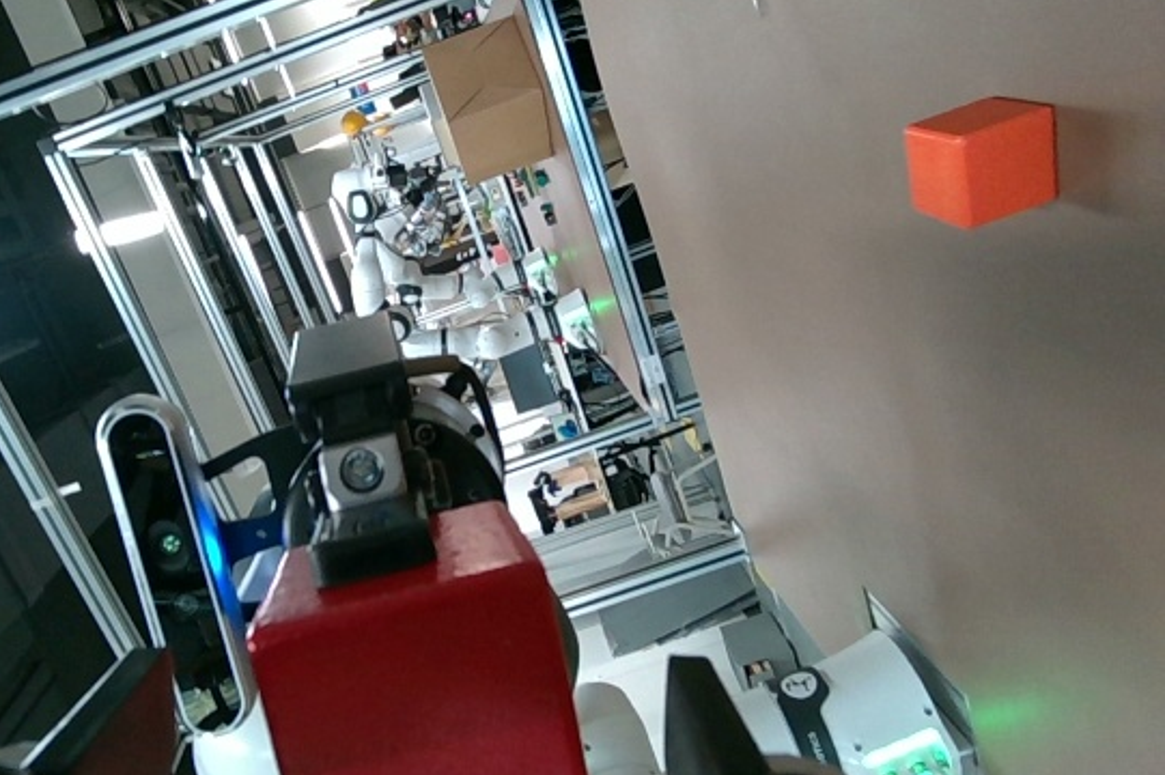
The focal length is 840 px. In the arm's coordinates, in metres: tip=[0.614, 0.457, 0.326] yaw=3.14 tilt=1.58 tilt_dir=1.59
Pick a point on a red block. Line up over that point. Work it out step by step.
Red block: pixel (416, 692)
Where the gripper would land: right of the picture
Gap right in the picture ≈ -0.017 m
Gap up in the picture ≈ 0.040 m
Picture right, in the arm's axes = (cos(yaw), sin(yaw)) = (cos(3.14), sin(3.14)) = (-1.000, 0.002)
Picture up, in the arm's axes = (-sin(yaw), cos(yaw)) = (-0.002, -1.000)
Move = gap right * picture right + gap up * picture up = -0.017 * (-1.000, 0.002) + 0.040 * (-0.002, -1.000) = (0.017, -0.040) m
New position = tip + move = (0.614, 0.457) + (0.017, -0.040) = (0.631, 0.417) m
Distance to move = sqrt(0.017^2 + (-0.040)^2) = 0.043 m
Lined up already (within 0.02 m)? 0.043 >= 0.02, so no
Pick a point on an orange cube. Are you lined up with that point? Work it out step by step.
Orange cube: pixel (980, 160)
Where the gripper would land: right of the picture
Gap right in the picture ≈ -0.030 m
Gap up in the picture ≈ -0.261 m
Picture right, in the arm's axes = (cos(yaw), sin(yaw)) = (cos(3.14), sin(3.14)) = (-1.000, 0.002)
Picture up, in the arm's axes = (-sin(yaw), cos(yaw)) = (-0.002, -1.000)
Move = gap right * picture right + gap up * picture up = -0.030 * (-1.000, 0.002) + (-0.261) * (-0.002, -1.000) = (0.031, 0.261) m
New position = tip + move = (0.614, 0.457) + (0.031, 0.261) = (0.645, 0.718) m
Distance to move = sqrt(0.031^2 + 0.261^2) = 0.263 m
Lined up (within 0.02 m)? 0.263 >= 0.02, so no
